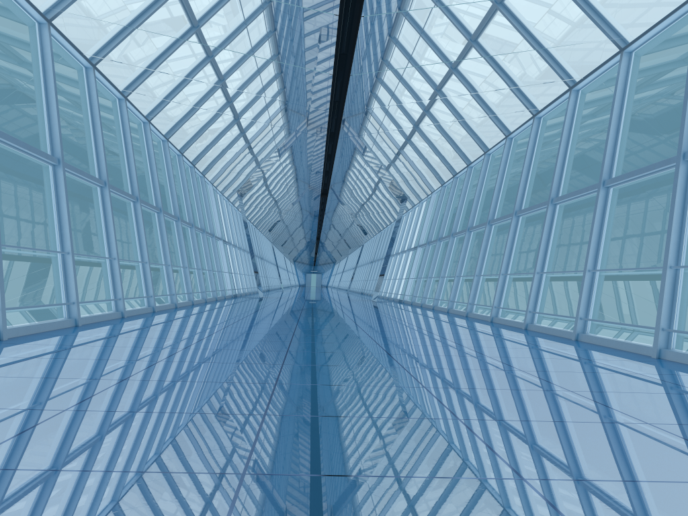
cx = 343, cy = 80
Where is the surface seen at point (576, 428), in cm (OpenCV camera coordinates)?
(116, 174, 285)

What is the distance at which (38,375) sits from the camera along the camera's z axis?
3864 mm

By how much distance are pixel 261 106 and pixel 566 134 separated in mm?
5934

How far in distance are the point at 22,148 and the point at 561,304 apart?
88.4 feet

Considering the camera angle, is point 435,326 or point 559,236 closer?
point 435,326

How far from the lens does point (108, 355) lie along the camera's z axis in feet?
16.1

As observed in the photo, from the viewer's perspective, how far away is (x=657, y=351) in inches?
239

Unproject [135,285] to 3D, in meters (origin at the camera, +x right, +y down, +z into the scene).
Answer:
(-8.68, 8.50, 23.66)

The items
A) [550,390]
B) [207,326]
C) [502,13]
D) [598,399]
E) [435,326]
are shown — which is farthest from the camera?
[435,326]

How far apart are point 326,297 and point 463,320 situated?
15.9 meters

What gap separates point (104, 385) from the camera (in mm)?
3580

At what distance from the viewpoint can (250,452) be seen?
228 cm

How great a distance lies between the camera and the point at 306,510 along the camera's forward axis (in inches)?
67.4

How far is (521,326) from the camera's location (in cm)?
1010

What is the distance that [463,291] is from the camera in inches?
1066

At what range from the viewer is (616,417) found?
3.13 m

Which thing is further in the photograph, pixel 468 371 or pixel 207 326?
pixel 207 326

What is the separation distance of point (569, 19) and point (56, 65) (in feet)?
118

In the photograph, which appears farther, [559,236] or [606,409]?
[559,236]

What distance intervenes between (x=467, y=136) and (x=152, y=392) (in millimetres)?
11567

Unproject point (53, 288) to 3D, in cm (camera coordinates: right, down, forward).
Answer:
(-1334, 954, 2612)

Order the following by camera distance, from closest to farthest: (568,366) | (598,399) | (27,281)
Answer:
(598,399) < (568,366) < (27,281)

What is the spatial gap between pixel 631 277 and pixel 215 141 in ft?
88.8
